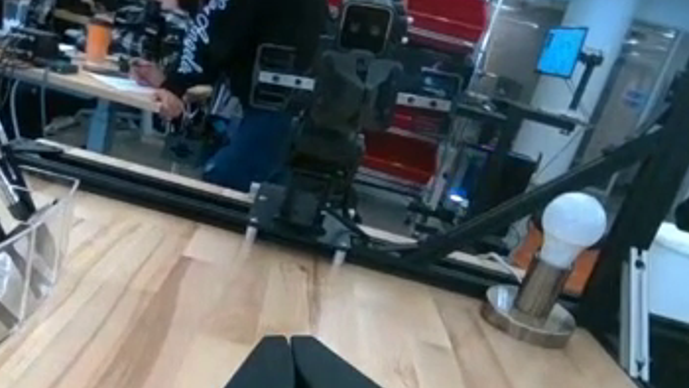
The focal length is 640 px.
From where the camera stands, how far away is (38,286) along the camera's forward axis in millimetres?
453

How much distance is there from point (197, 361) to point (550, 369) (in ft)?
1.17

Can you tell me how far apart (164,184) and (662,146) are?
555mm

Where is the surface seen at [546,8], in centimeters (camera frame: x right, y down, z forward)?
(115.4, -107.4, 411.9)

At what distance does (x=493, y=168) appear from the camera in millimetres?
3606

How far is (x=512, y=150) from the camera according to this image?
3.63 m

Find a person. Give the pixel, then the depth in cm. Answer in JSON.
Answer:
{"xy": [241, 8], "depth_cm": 184.7}

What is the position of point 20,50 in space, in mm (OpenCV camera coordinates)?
(-1008, -455, 1899)

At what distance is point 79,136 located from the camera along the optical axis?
2.20 meters

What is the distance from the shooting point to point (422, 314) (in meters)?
0.67

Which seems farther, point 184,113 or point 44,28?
point 44,28

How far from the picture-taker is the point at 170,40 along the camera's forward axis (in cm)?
226.3

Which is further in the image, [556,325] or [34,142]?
[34,142]

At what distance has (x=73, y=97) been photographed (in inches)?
83.63

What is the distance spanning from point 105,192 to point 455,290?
0.43m

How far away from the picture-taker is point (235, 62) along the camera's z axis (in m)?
1.88

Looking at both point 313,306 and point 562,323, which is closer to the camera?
point 313,306

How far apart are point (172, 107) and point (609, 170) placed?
1.43m
